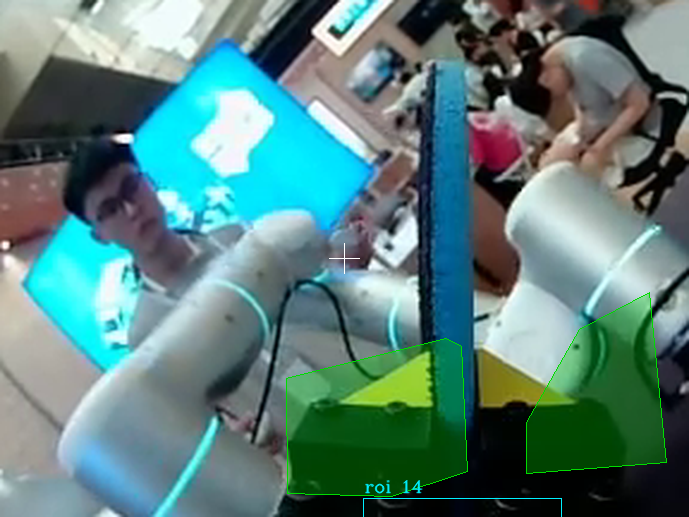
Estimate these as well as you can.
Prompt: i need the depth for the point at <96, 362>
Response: Relative to the camera, the point at <96, 362> sits at a depth of 1.41 m.

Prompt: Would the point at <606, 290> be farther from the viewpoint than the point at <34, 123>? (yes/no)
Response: No

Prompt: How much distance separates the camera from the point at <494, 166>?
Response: The depth of the point at <494, 166> is 3.32 m.

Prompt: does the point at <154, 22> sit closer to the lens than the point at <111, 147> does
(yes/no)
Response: No

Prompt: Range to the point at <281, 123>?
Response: Looking through the camera, the point at <281, 123> is about 1.49 m away.

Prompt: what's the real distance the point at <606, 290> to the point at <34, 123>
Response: distance from the point at <606, 290> to the point at <34, 123> is roughly 6.31 m

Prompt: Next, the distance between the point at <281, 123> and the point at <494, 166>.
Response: The direct distance between the point at <281, 123> and the point at <494, 166> works out to 2.21 m.

